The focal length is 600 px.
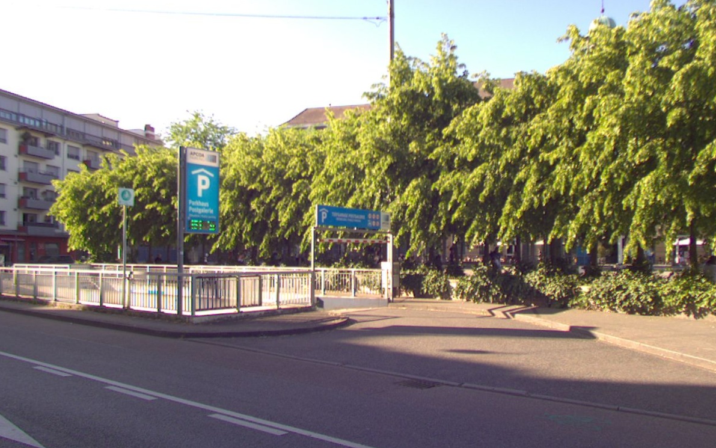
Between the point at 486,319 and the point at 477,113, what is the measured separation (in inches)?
249

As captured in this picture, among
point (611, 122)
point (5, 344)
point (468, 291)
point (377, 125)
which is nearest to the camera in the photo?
point (5, 344)

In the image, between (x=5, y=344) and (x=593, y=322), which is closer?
(x=5, y=344)

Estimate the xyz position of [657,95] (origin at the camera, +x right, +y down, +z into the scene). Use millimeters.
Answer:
(6564, -2723, 13519)

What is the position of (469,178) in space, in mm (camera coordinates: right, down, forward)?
(3082, -1228, 16892)

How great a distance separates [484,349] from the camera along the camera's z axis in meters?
10.3

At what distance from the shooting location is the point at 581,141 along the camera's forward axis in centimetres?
1569

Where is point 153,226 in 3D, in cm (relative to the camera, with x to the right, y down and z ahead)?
(-1139, 13, 3294)

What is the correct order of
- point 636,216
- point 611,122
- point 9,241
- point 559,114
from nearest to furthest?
point 611,122
point 636,216
point 559,114
point 9,241

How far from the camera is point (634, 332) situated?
11629mm

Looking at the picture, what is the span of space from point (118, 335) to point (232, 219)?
652 inches

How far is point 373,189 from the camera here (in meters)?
20.9

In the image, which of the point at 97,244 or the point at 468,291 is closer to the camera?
the point at 468,291

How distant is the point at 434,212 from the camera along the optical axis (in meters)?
19.8

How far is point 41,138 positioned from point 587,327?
68393 millimetres

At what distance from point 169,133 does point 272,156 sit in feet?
93.6

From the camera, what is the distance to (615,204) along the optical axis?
14.7 meters

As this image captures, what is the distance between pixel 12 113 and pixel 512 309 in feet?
207

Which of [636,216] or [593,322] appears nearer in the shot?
[593,322]

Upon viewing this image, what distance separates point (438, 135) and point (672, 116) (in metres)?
8.03

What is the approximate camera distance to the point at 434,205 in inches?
773

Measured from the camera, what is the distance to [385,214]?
1914cm

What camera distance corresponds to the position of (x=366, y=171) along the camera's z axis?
22298mm
